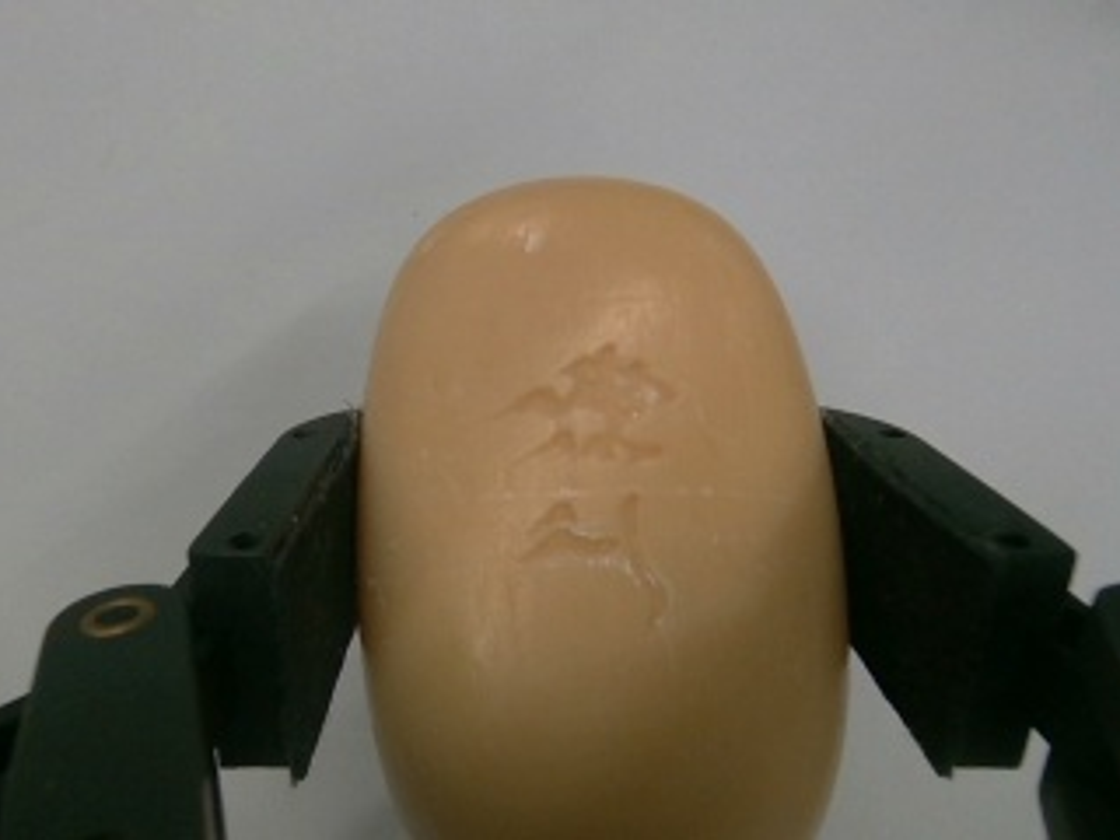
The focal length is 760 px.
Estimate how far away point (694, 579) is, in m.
0.07
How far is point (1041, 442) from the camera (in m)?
0.16
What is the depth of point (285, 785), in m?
0.13
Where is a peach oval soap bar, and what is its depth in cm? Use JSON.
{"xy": [603, 561], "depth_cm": 7.3}
